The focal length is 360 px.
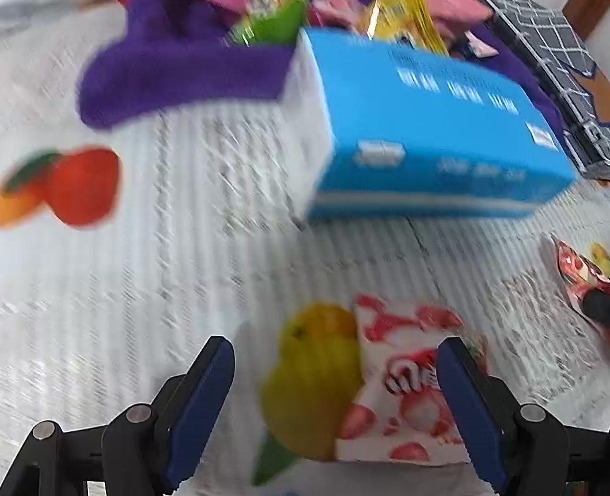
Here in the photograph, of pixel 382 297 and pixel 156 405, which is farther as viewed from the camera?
pixel 382 297

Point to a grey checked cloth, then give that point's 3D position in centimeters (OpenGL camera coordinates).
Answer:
(554, 45), at (36.3, 30.5, -36.4)

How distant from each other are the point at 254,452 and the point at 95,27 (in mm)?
316

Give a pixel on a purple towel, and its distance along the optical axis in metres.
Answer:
(181, 69), 0.165 metres

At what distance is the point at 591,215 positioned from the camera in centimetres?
23.6

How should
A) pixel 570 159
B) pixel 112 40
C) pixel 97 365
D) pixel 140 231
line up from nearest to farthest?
pixel 97 365, pixel 140 231, pixel 112 40, pixel 570 159

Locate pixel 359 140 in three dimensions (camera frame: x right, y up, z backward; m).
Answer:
(0.019, 0.038, -0.121)

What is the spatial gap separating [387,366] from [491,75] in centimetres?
17.7

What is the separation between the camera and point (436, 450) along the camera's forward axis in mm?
112

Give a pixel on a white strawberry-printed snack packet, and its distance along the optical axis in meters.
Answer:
[399, 404], 0.121 meters

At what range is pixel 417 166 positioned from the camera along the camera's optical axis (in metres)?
0.14

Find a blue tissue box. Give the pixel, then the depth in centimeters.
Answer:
(428, 127), 13.2 centimeters

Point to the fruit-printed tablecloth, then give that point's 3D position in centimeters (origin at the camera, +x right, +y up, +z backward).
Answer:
(53,311), at (-10.5, -2.6, -11.9)

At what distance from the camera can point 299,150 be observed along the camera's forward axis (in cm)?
15.9

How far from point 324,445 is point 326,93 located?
0.13 metres

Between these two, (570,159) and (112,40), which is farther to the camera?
(570,159)

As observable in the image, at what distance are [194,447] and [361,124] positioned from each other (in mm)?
117

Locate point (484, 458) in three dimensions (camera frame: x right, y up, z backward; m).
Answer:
(0.042, -0.050, -0.065)

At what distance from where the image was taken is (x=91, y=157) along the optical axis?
0.16 metres

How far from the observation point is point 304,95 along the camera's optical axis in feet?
0.49

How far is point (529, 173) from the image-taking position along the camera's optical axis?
0.15 m

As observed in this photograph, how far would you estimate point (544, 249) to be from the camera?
0.20 meters
